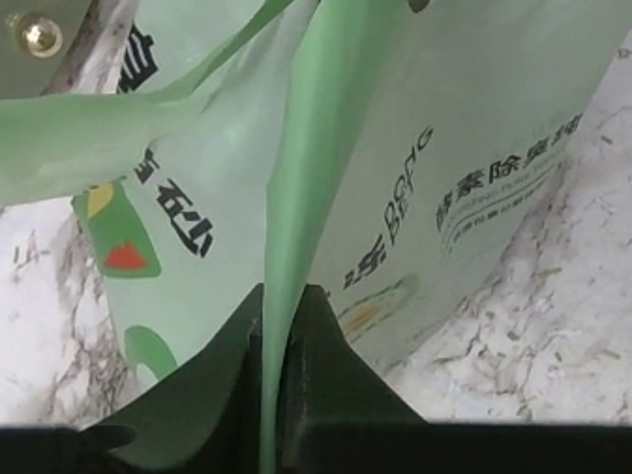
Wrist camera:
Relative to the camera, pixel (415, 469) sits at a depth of 33 millimetres.
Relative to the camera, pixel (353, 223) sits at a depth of 172 millimetres.
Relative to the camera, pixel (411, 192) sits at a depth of 190 millimetres.
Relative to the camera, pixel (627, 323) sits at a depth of 363 millimetres.
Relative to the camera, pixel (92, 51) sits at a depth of 438 millimetres.
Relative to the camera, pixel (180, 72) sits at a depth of 193 millimetres.
